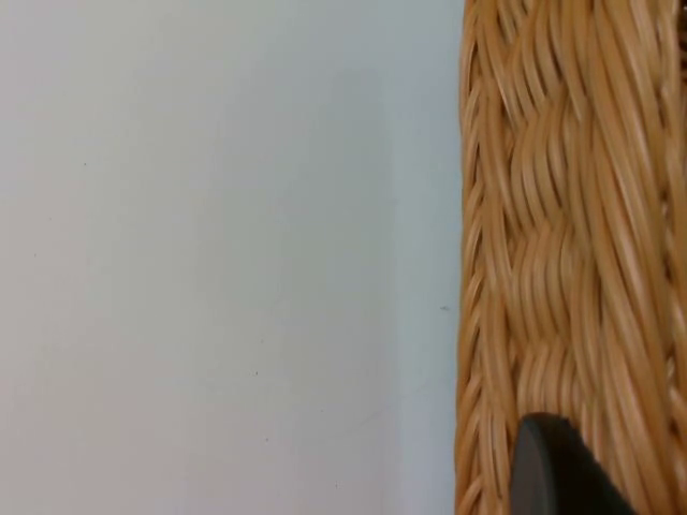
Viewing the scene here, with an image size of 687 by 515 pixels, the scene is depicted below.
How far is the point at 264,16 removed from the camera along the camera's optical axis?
1.203 ft

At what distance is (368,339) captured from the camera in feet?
1.15

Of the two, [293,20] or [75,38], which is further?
[293,20]

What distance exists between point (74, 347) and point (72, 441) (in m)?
0.04

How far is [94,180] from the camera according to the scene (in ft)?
0.97

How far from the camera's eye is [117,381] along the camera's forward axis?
27.9cm

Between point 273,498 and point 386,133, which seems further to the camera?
point 386,133

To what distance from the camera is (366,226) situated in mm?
369

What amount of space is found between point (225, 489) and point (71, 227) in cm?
13.2

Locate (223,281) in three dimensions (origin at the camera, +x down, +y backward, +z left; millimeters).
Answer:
(6, -315, 59)

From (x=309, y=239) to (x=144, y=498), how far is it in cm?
14.7

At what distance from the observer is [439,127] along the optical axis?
0.42m

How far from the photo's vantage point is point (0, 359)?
10.17 inches

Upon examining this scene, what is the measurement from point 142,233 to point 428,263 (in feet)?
0.54

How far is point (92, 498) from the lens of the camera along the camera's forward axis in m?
0.26

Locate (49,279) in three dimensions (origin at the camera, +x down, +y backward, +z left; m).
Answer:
(0.004, -0.275, 0.123)

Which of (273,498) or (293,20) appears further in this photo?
(293,20)

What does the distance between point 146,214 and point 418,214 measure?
0.16m

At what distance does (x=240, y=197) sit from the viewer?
1.086 feet

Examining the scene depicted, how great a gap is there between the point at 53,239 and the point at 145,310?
4.8 cm

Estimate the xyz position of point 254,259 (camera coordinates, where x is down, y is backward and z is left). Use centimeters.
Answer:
(-0.5, -32.6, 4.6)
